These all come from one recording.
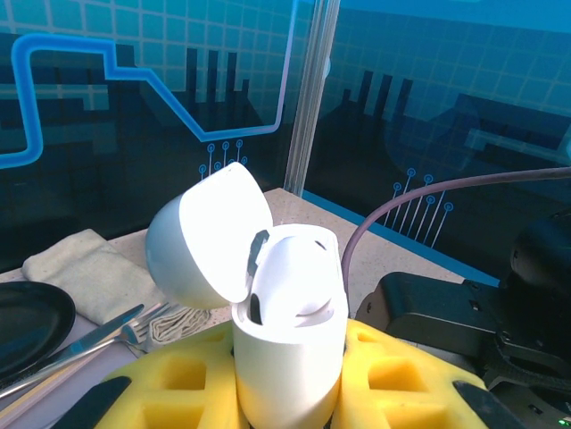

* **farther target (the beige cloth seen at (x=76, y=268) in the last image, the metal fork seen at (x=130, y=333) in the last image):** the beige cloth
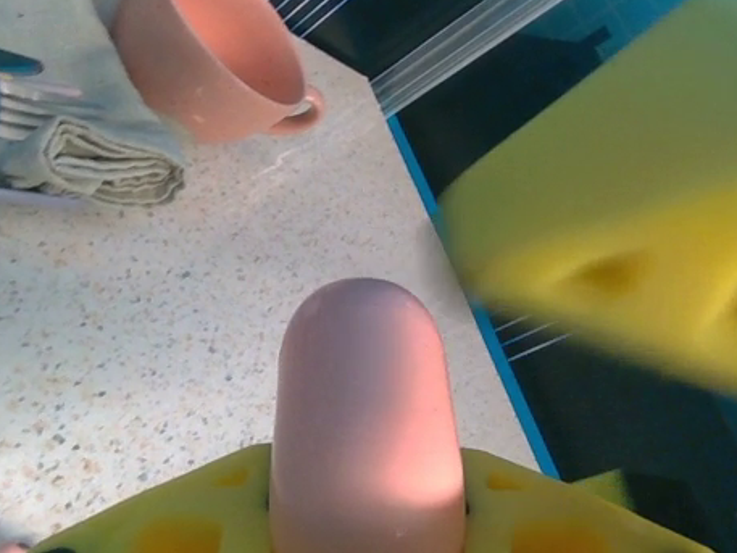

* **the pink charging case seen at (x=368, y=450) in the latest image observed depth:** 0.060 m
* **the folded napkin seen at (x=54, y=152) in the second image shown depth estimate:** 0.250 m
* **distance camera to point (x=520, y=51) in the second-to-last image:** 0.549 m
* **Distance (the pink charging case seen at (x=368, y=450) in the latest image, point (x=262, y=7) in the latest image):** 0.394 m
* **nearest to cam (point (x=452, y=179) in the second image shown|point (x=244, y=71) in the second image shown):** point (x=244, y=71) in the second image shown
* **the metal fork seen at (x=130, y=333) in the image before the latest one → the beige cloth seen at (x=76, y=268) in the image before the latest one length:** 0.138 m
